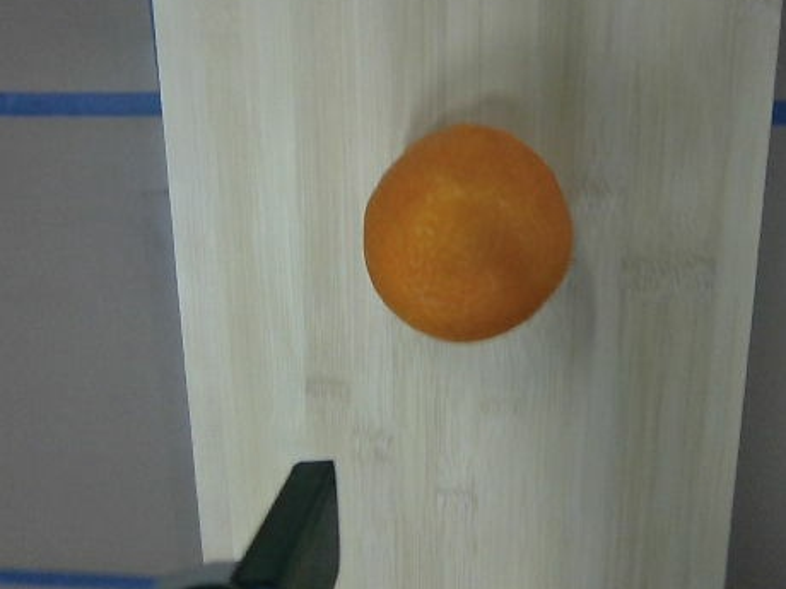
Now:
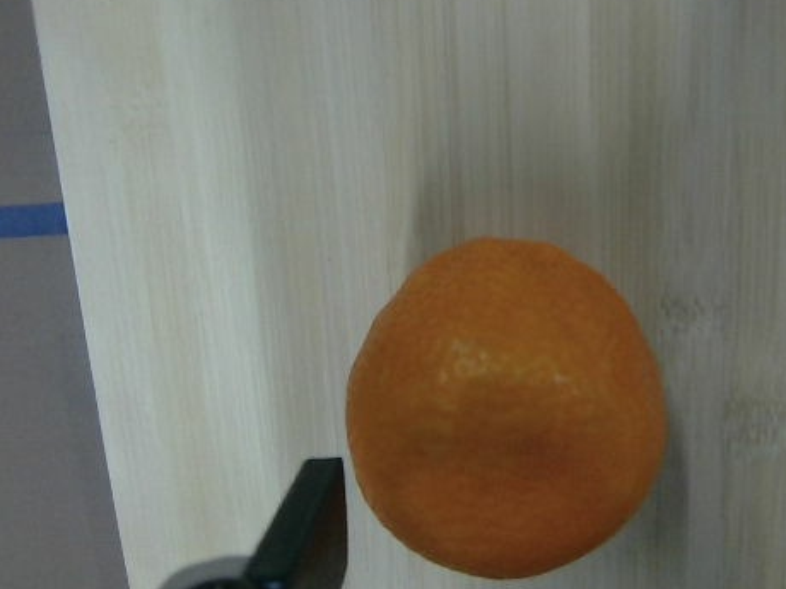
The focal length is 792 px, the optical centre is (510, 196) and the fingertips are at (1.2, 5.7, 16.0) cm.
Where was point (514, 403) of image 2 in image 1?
[473, 216]
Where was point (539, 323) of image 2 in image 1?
[491, 170]
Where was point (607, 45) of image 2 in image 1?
out of view
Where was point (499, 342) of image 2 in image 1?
[465, 178]
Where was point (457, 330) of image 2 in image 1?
[438, 171]
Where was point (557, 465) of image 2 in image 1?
[497, 258]
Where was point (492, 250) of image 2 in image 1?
[464, 129]
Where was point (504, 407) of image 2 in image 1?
[466, 219]
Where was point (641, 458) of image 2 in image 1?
[552, 259]
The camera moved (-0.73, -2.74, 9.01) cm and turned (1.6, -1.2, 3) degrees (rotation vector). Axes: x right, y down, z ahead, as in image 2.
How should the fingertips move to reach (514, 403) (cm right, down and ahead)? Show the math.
Same point in image 1: (473, 216)
Lens distortion: small
Corrected for the turn = (473, 216) rotated by (-1.6, 1.2, -3) degrees = (491, 240)
Parallax in y = 240 − 403 = -163 px
Pixels from centre = 240 − 196 = 44 px
Depth = (focal length × move down − pixels from centre × move ahead) / parallax = (792 × (-2.74) − 44 × 9.01) / (-163) = (-2170.08 − 396.44) / (-163) = -2566.52 / (-163) = 15.7 cm
Right of the camera = (x − centre x) × depth / focal length = (514 − 510) × 15.7 / 792 = 0.1 cm
Down from the camera = (y − centre y) × depth / focal length = (403 − 196) × 15.7 / 792 = 4.1 cm
From the fingertips = (right, down, depth) − fingertips = (0.1, 4.1, 15.7) − (1.2, 5.7, 16.0) = (-1.1, -1.6, -0.3) cm
Would the fingertips close on that exact spot? maybe
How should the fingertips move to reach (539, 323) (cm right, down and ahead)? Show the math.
Same point in image 1: (491, 170)
Lens distortion: small
Corrected for the turn = (491, 170) rotated by (-1.6, 1.2, -3) degrees = (507, 193)
Parallax in y = 193 − 323 = -130 px
Pixels from centre = 193 − 196 = -3 px
Depth = (focal length × move down − pixels from centre × move ahead) / parallax = (792 × (-2.74) − (-3) × 9.01) / (-130) = (-2170.08 − (-27.03)) / (-130) = -2143.05 / (-130) = 16.5 cm
Right of the camera = (x − centre x) × depth / focal length = (539 − 510) × 16.5 / 792 = 0.6 cm
Down from the camera = (y − centre y) × depth / focal length = (323 − 196) × 16.5 / 792 = 2.6 cm
From the fingertips = (right, down, depth) − fingertips = (0.6, 2.6, 16.5) − (1.2, 5.7, 16.0) = (-0.6, -3.1, 0.5) cm
Would the fingertips close on that exact spot? no
